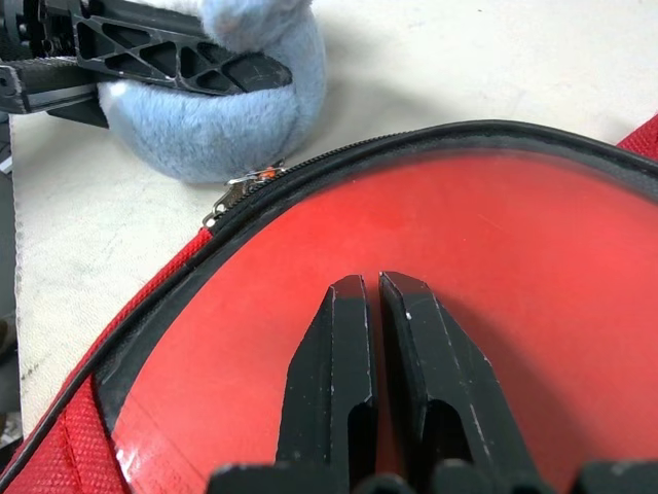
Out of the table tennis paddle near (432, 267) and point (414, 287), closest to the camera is point (414, 287).
